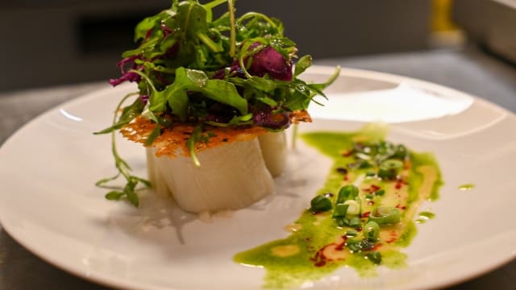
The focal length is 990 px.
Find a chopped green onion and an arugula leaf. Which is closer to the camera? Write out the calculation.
Chopped green onion: pixel (385, 216), depth ~ 41.6 cm
Arugula leaf: pixel (122, 165), depth ~ 47.3 cm
Compare the depths: 41.6 < 47.3
Closer to the camera: chopped green onion
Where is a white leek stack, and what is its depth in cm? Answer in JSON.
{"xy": [213, 176], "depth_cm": 43.2}
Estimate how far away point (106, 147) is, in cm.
49.2
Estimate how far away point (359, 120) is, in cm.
52.4
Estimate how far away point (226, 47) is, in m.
0.44
